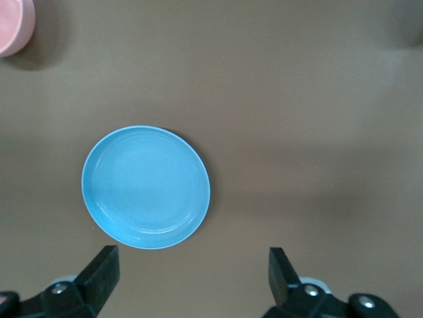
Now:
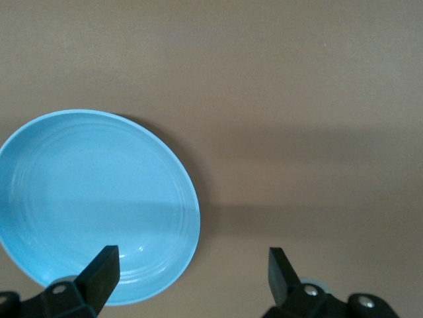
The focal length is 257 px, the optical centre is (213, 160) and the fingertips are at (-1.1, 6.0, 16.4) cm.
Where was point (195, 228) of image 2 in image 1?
[206, 204]
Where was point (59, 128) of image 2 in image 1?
[125, 136]
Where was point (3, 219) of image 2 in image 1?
[87, 193]
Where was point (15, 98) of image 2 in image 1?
[99, 118]
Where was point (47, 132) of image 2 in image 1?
[118, 138]
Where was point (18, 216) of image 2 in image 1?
[96, 191]
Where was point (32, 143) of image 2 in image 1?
[109, 145]
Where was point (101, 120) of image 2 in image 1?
[151, 132]
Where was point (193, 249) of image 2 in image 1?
[204, 216]
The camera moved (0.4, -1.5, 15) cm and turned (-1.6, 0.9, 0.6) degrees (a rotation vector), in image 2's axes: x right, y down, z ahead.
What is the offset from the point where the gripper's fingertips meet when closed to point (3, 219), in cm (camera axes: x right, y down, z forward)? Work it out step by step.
Same point in image 1: (87, 193)
Lens distortion: small
Corrected for the turn = (87, 193) rotated by (1.6, -0.9, -0.6) degrees = (83, 187)
Shift in x = 83 - 3 = 80 px
Pixels from centre = 83 - 213 = -130 px
Depth = (focal length · move right - pixels from centre · move ahead) / shift = (257 · 0.4 - (-130) · 15) / 80 = (102.8 - (-1950)) / 80 = 2052.8 / 80 = 25.7 cm
Right of the camera ≈ -21.3 cm
Down from the camera ≈ 6.0 cm
Offset = (right, down, depth) - fingertips = (-21.3, 6.0, 25.7) - (-1.1, 6.0, 16.4) = (-20.2, 0.0, 9.3) cm
Is that point where the fingertips would close? no
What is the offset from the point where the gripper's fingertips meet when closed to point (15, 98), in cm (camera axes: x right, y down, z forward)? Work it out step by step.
Same point in image 1: (99, 118)
Lens distortion: small
Corrected for the turn = (99, 118) rotated by (1.6, -0.9, -0.6) degrees = (93, 112)
Shift in x = 93 - 15 = 78 px
Pixels from centre = 93 - 213 = -120 px
Depth = (focal length · move right - pixels from centre · move ahead) / shift = (257 · 0.4 - (-120) · 15) / 78 = (102.8 - (-1800)) / 78 = 1902.8 / 78 = 24.4 cm
Right of the camera ≈ -19.0 cm
Down from the camera ≈ -5.9 cm
Offset = (right, down, depth) - fingertips = (-19.0, -5.9, 24.4) - (-1.1, 6.0, 16.4) = (-17.9, -11.9, 8.0) cm
Is that point where the fingertips would close? no
